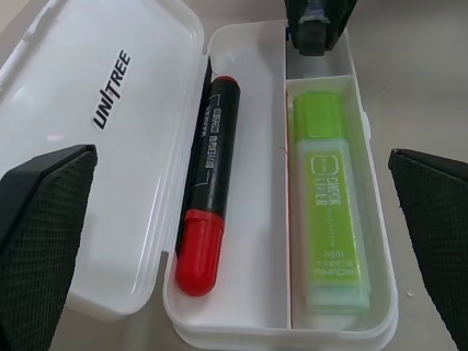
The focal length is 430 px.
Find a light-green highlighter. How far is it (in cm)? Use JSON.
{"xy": [333, 261], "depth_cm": 17.8}
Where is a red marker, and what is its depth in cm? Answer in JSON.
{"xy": [205, 219], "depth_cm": 19.3}
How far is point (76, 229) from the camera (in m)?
0.087
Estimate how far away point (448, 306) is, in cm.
7.8
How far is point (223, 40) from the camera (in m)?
0.293
